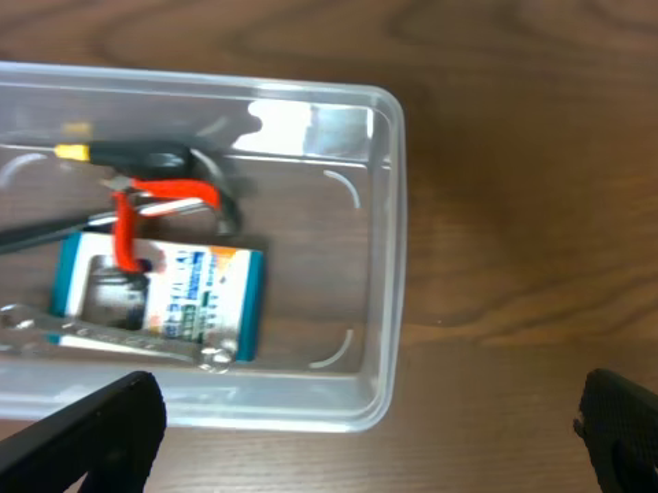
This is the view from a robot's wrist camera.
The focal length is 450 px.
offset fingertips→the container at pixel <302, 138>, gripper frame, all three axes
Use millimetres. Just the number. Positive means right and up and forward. [-45, 9, 243]
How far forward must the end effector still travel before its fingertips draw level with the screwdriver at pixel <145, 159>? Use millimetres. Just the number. 241
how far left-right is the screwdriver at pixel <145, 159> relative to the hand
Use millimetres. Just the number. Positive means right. -158
